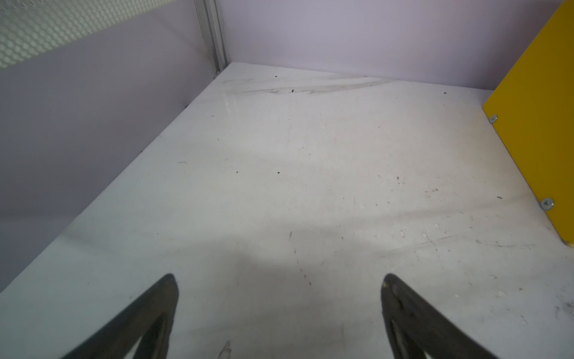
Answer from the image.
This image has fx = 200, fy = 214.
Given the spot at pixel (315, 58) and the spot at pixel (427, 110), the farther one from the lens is the spot at pixel (315, 58).
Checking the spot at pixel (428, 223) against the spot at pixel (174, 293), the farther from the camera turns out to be the spot at pixel (428, 223).
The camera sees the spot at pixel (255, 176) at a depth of 22.4 cm.
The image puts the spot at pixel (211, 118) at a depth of 29.9 cm.
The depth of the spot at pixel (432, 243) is 17.0 cm.
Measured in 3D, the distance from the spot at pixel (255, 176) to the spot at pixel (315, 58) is 29.3 cm.
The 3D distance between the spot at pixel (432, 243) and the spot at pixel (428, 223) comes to 1.8 cm.
